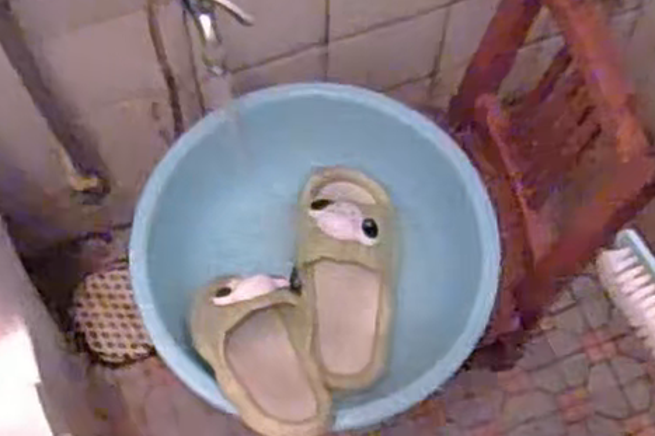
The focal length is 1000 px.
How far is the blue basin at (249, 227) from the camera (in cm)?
96.9
